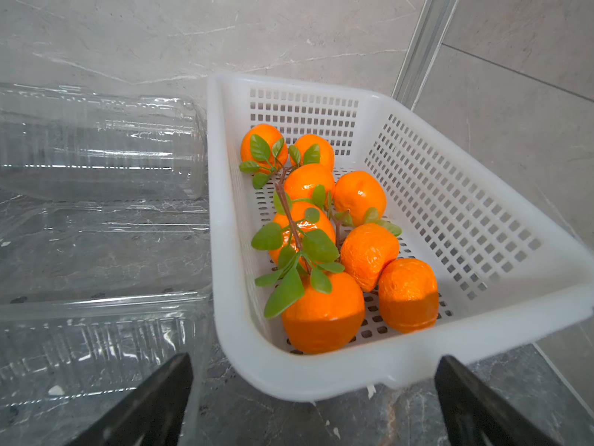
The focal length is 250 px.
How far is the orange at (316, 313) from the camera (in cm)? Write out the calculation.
Physical size ≈ 5.5 cm
Edge pixels: (282, 320), (363, 305)
Size in the image = √((363 - 282)² + (320 - 305)²) = 82 px
Depth = focal length × physical size / size in the image = 250 × 5.5 / 82 = 16.8 cm
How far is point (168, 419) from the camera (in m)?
0.072
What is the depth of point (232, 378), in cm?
17.8
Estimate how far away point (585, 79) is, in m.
0.263
